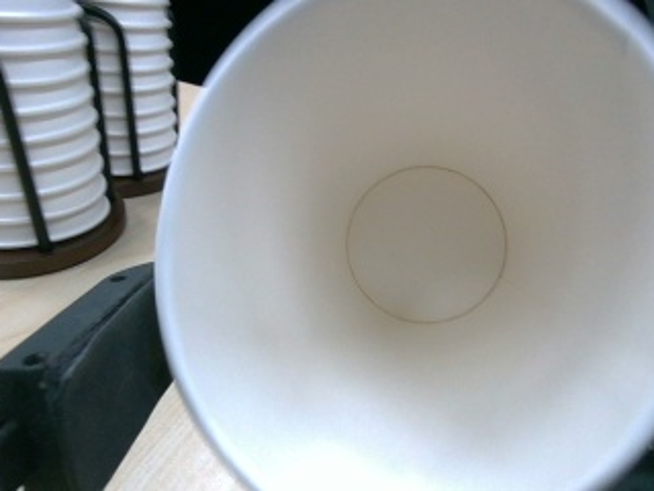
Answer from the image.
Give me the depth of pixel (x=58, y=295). That's 24.6 cm.
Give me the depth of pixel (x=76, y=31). That's 23.5 cm.
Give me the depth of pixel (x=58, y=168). That's 24.5 cm.
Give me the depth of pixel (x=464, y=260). That's 11.3 cm.
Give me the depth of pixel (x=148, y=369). That's 7.6 cm.
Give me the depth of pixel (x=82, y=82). That's 24.7 cm.
